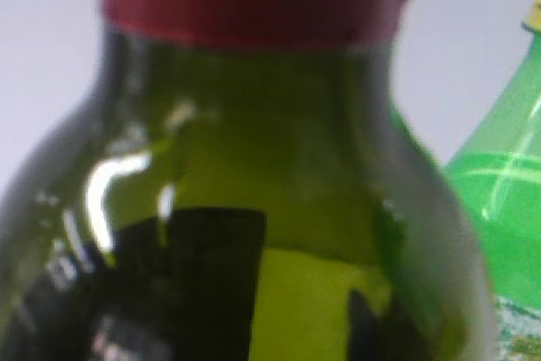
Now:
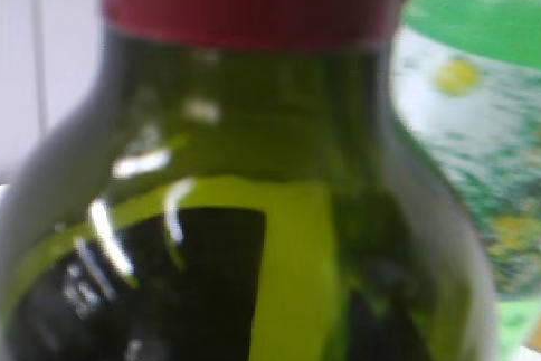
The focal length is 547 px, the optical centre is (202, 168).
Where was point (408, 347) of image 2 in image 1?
on the gripper
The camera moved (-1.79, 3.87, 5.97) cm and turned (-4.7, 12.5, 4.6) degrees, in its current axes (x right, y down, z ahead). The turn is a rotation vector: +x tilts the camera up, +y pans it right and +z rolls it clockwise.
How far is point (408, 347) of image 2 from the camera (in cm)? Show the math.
Same point in image 1: it moves with the camera, so can't triangulate
Estimated depth ≈ 9.0 cm
